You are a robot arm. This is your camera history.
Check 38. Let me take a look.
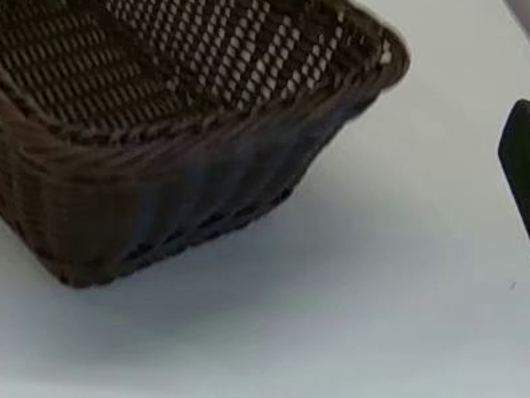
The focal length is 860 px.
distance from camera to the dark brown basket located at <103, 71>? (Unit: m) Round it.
approx. 0.48 metres
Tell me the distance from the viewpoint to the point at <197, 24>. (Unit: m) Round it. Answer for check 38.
approx. 0.48 metres
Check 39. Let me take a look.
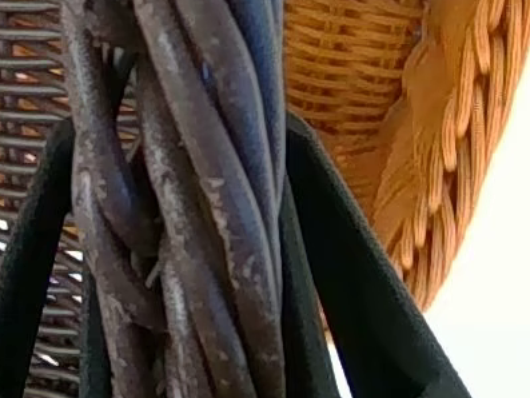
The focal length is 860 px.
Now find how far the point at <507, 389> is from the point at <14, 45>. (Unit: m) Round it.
approx. 0.23 metres
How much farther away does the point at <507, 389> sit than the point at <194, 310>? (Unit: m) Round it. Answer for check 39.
approx. 0.26 metres
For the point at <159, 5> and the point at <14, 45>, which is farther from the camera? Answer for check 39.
the point at <14, 45>
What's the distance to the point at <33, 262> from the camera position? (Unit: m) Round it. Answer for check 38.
approx. 0.37 metres
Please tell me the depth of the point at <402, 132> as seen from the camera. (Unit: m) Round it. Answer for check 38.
approx. 0.50 metres
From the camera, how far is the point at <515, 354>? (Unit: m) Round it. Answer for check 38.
approx. 0.38 metres
